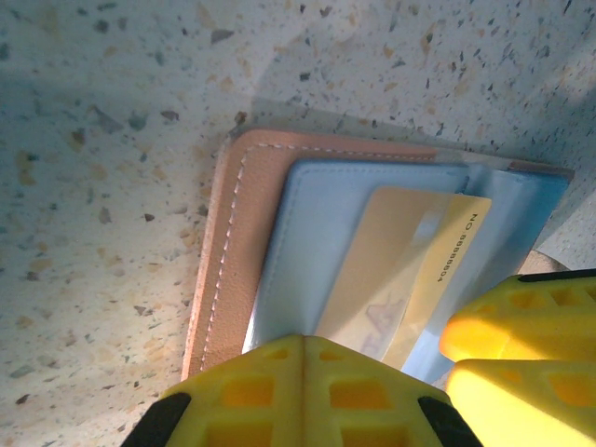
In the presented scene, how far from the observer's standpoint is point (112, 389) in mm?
78

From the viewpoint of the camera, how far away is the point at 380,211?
90 mm

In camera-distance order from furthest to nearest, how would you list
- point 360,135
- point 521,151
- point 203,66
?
point 521,151 → point 360,135 → point 203,66

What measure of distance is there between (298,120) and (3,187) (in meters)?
0.05

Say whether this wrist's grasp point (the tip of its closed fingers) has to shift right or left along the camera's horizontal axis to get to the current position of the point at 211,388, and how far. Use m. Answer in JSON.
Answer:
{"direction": "left", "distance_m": 0.017}

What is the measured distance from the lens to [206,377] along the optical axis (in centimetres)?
6.8

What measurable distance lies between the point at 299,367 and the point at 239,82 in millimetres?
55

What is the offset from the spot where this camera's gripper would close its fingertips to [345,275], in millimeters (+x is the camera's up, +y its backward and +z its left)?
(21, 0, -11)

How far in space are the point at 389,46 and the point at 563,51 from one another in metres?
0.08

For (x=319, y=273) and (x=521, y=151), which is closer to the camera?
(x=319, y=273)

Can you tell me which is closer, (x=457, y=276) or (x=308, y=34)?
(x=308, y=34)

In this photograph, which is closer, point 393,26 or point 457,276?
point 393,26

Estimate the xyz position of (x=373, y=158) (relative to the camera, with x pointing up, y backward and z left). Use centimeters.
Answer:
(1.5, -8.4, -1.8)

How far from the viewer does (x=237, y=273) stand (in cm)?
7.7

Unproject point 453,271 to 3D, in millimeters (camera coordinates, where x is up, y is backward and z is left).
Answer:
(-17, -129, -56)

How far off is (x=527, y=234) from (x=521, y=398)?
0.09 metres

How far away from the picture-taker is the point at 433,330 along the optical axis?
0.14 m

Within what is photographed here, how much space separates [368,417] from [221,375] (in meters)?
0.03

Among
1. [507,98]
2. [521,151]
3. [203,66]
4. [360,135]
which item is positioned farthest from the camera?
[521,151]

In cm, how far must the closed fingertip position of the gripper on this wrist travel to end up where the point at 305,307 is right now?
1.4

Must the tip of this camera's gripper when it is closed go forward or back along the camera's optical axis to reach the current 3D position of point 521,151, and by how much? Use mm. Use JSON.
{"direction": "forward", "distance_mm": 36}

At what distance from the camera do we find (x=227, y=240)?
0.236 ft

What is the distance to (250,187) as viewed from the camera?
6.9 centimetres

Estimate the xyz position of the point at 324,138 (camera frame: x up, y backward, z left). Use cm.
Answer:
(1.7, -7.3, -0.5)

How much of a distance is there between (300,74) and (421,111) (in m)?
0.04

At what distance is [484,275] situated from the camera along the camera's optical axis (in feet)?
0.48

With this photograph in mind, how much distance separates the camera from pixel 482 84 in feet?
0.32
